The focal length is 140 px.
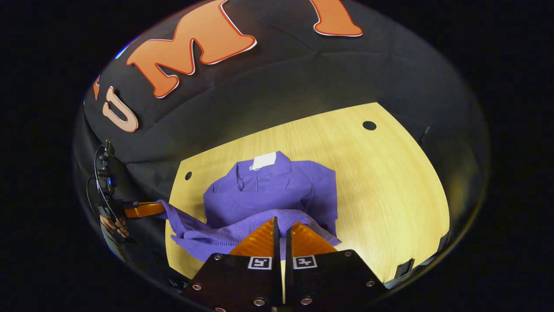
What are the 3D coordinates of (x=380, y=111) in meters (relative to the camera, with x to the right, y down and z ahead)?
(0.452, -0.225, 0.464)

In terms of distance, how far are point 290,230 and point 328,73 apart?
1.538 feet

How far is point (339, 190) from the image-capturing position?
13.22 inches

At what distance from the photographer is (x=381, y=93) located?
422 mm

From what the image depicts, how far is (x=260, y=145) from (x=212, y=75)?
353 millimetres

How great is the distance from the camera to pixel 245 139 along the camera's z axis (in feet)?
2.039

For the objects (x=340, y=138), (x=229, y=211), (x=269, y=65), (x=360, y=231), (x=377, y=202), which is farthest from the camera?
(x=340, y=138)

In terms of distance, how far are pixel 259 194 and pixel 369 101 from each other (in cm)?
61.5

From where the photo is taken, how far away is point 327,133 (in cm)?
48.5

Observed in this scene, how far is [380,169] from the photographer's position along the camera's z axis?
0.325 meters

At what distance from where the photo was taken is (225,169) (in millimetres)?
539

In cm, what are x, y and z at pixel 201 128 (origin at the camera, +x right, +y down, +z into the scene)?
(-30.6, -12.8, 50.7)

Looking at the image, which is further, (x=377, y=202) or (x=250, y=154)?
(x=250, y=154)

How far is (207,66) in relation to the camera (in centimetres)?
27.0

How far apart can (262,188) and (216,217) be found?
0.188m

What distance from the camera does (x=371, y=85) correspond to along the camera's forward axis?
0.388 metres

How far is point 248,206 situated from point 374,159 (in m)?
0.410

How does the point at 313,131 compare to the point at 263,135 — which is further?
the point at 263,135

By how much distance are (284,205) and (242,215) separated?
0.125 m

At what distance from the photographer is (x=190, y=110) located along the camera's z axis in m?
0.404

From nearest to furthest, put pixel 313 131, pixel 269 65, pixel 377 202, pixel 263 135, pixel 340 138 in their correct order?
pixel 377 202, pixel 269 65, pixel 340 138, pixel 313 131, pixel 263 135

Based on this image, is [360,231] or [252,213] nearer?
[360,231]

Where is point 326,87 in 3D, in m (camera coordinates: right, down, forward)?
(0.169, -0.270, 0.411)
